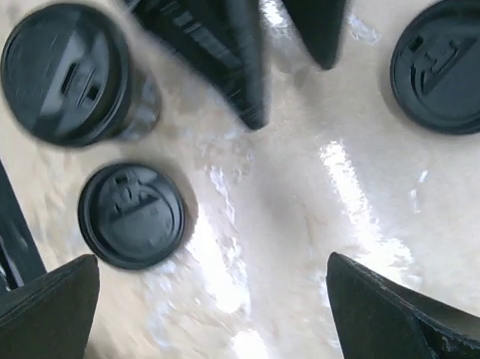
Are the gripper fingertips closer than 15 centimetres to the round black plastic lid seen at (459, 60)? Yes or no? no
